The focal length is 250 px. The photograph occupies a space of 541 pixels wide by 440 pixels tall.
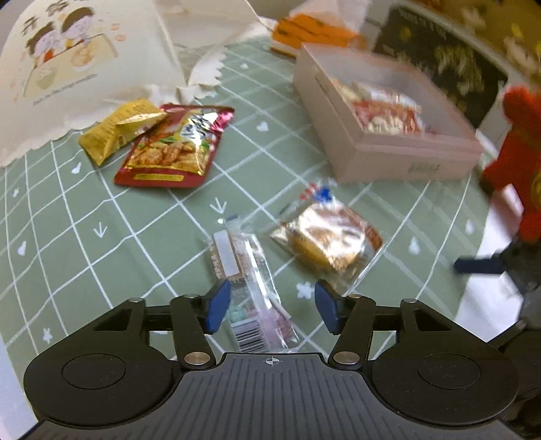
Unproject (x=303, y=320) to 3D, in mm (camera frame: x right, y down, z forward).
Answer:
(23, 67, 167)

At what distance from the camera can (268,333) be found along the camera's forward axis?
0.517 feet

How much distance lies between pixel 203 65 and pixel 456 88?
1.296 ft

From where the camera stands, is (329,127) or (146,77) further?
(146,77)

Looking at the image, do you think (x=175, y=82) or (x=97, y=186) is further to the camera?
(x=175, y=82)

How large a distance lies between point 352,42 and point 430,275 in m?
0.361

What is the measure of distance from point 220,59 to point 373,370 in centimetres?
45.5

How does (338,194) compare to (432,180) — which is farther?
(432,180)

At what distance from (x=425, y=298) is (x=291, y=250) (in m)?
0.125

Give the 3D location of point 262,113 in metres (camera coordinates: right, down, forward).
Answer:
(-0.011, -0.130, 0.279)

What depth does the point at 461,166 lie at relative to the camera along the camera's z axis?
236 millimetres

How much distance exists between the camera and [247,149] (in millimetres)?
244

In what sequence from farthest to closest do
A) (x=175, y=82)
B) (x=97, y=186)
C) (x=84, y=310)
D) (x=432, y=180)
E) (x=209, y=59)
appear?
(x=209, y=59), (x=175, y=82), (x=432, y=180), (x=97, y=186), (x=84, y=310)

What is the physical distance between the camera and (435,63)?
28.1 cm

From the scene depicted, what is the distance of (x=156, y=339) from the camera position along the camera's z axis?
0.146 m

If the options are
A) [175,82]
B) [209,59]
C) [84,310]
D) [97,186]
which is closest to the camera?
[84,310]

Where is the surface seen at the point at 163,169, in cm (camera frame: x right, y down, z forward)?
(-9.9, -5.0, 21.4)

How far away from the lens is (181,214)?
201mm

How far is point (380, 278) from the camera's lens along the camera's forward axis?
188mm

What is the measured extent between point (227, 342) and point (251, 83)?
322mm

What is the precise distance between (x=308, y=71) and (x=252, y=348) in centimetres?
29.7

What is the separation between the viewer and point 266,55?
380mm

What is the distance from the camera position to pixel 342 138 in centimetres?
21.3
